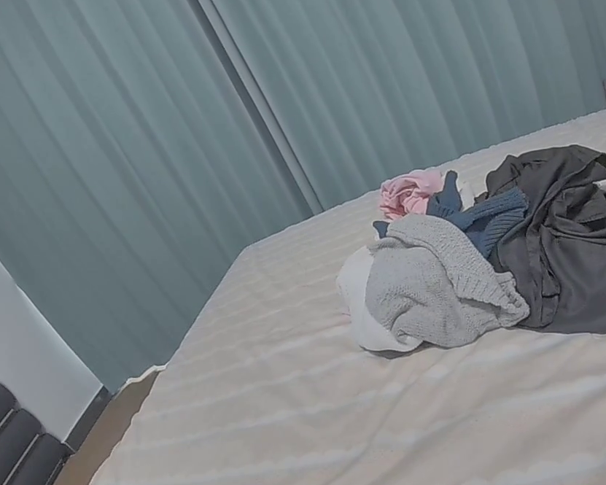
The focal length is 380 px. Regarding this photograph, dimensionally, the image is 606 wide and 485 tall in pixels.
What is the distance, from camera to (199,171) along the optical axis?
1.641m

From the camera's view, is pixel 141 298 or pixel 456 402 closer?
pixel 456 402

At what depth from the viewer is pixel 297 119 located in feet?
4.944

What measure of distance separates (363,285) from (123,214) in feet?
5.090

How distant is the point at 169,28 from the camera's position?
1437mm

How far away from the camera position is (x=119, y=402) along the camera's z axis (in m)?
1.966

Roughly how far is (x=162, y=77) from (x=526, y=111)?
144.7cm

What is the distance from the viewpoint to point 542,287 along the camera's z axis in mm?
374

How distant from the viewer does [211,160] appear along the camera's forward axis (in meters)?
1.620

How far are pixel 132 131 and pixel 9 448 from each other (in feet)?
5.079

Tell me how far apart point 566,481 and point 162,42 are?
5.792 ft

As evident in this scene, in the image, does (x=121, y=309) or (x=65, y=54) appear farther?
(x=121, y=309)

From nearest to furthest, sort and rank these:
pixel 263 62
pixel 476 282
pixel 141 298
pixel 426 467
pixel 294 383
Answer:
pixel 426 467, pixel 476 282, pixel 294 383, pixel 263 62, pixel 141 298

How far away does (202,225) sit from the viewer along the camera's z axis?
1734 millimetres

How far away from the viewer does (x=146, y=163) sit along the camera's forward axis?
1.649 m

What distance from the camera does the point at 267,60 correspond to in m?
1.440

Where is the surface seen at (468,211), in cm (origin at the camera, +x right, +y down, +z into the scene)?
(20.8, -4.7, 46.4)

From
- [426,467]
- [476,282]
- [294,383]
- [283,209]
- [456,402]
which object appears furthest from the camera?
[283,209]

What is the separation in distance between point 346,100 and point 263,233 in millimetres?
653

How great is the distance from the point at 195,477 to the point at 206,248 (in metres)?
1.418

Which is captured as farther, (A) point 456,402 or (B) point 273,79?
(B) point 273,79

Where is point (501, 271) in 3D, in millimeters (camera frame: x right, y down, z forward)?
(241, 27, 427)

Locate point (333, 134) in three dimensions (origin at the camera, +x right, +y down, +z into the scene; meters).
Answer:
(0.115, -0.426, 1.513)
